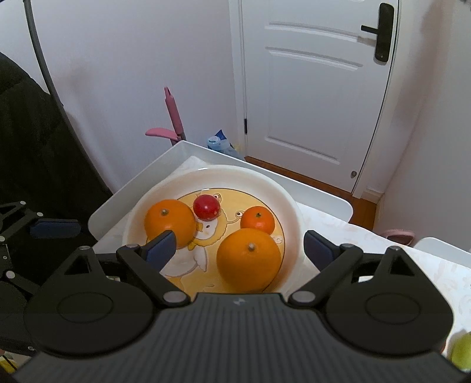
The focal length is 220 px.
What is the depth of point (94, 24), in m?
0.418
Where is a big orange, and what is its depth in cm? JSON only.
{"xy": [249, 259], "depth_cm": 17.8}
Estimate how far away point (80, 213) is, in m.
0.474
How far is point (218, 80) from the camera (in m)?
1.064
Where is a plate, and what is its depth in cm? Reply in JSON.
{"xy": [290, 203], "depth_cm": 24.4}
